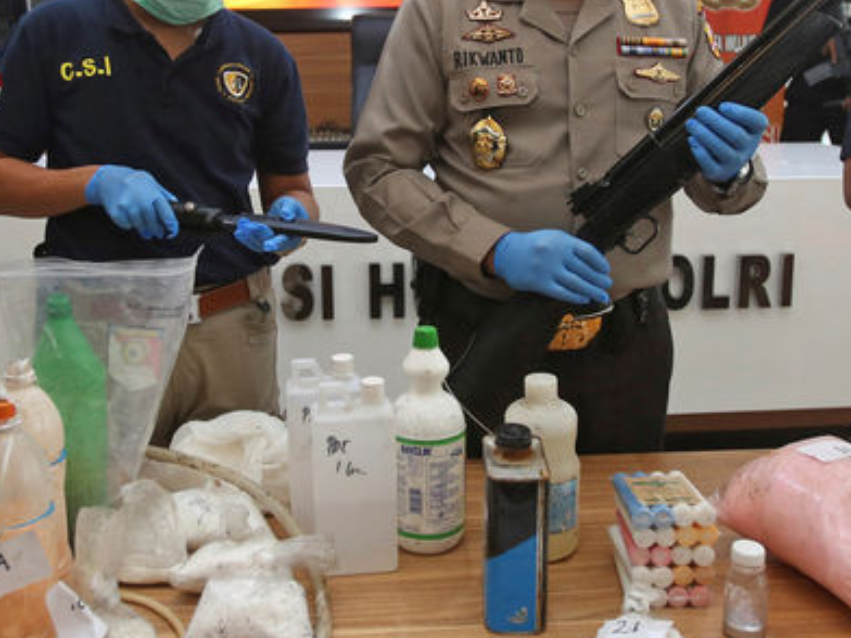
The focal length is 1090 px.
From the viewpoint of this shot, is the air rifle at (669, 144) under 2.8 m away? yes
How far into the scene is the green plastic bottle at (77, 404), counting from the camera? approx. 1.184 m
